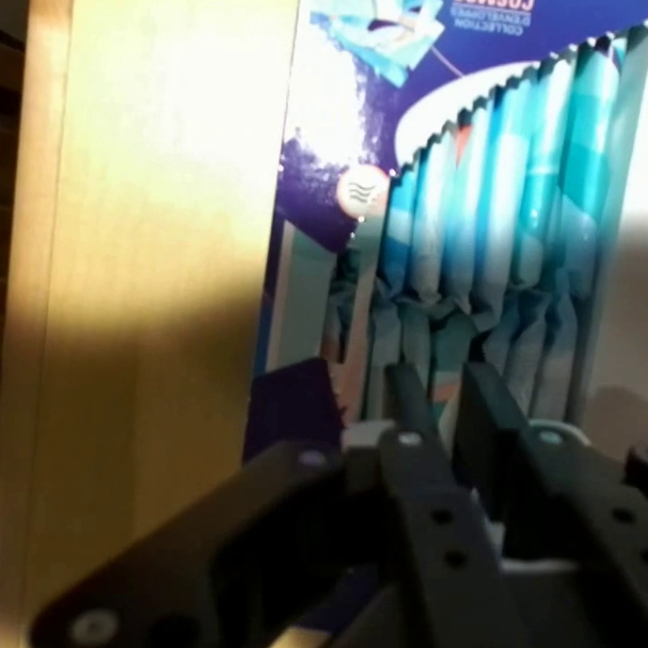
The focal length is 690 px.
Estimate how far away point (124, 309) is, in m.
0.335
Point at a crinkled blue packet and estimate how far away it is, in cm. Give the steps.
Pixel: (463, 201)
Endpoints: (453, 303), (473, 108)
Span in pixels = √((473 - 453)² + (303 - 108)²) = 196 px
Real span ≈ 5.4 cm
Depth = focal length × real span / span in pixels = 690 × 5.4 / 196 = 19.0 cm
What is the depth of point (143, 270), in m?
0.332
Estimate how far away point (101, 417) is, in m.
0.345
